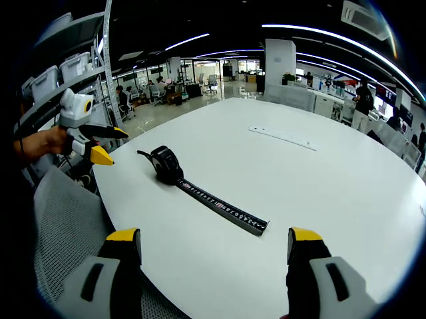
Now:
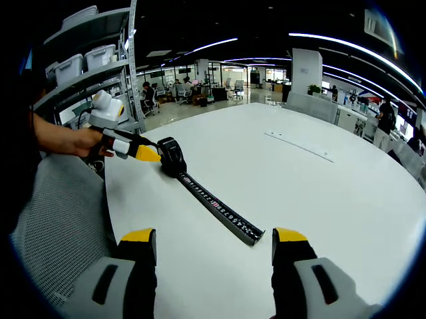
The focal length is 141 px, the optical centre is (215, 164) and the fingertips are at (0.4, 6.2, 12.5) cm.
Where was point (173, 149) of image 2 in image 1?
[169, 158]
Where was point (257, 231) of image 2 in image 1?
[263, 222]
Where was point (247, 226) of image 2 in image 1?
[253, 220]
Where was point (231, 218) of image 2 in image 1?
[237, 215]
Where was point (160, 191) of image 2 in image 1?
[162, 200]
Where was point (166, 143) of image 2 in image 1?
[161, 153]
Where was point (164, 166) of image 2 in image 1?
[161, 175]
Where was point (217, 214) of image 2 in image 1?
[224, 213]
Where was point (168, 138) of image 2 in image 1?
[162, 147]
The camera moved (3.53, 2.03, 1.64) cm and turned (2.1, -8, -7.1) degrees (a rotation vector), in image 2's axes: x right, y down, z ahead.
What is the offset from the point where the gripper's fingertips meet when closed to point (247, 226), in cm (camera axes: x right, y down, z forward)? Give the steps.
Match in image 1: (253, 220)
Lens distortion: small
Without the rotation = (253, 220) rotated by (-2.1, 8, 7.1) degrees = (268, 235)
Shift in x = 268 - 247 = 21 px
Pixels from centre = 268 - 215 = 53 px
Depth = (focal length * move right - pixels from centre * move ahead) / shift = (141 * 3.53 - 53 * 1.64) / 21 = (497.73 - 86.92) / 21 = 410.81 / 21 = 19.6 cm
Right of the camera: about 4.9 cm
Down from the camera: about 9.6 cm
Offset = (right, down, depth) - fingertips = (4.9, 9.6, 19.6) - (0.4, 6.2, 12.5) = (4.5, 3.4, 7.1) cm
Between the fingers? no
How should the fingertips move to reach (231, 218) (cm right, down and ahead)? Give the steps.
Match in image 1: (237, 215)
Lens distortion: small
Without the rotation = (237, 215) rotated by (-2.1, 8, 7.1) degrees = (251, 226)
Shift in x = 251 - 231 = 20 px
Pixels from centre = 251 - 215 = 36 px
Depth = (focal length * move right - pixels from centre * move ahead) / shift = (141 * 3.53 - 36 * 1.64) / 20 = (497.73 - 59.04) / 20 = 438.69 / 20 = 21.9 cm
Right of the camera: about 2.6 cm
Down from the camera: about 8.9 cm
Offset = (right, down, depth) - fingertips = (2.6, 8.9, 21.9) - (0.4, 6.2, 12.5) = (2.2, 2.7, 9.4) cm
Between the fingers? no
